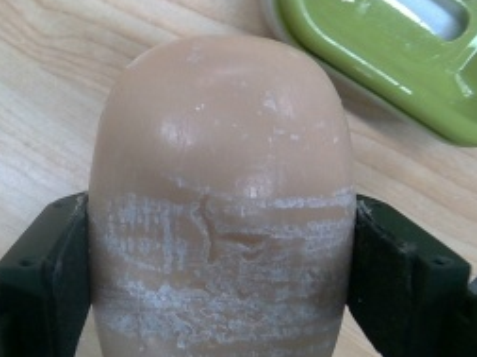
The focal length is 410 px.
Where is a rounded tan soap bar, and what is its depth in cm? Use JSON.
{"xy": [221, 206], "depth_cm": 7.3}
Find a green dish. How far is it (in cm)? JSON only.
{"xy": [468, 53], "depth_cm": 13.7}
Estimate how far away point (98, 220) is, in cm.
8.3
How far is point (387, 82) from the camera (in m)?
0.112
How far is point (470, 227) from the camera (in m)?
0.173
